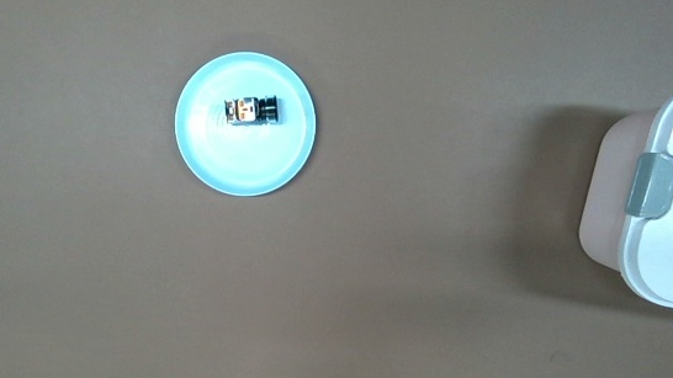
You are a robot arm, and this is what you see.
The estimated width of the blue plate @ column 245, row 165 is 19 centimeters.
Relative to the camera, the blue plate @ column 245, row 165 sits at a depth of 65 centimeters.
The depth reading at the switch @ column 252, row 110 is 61 centimeters.
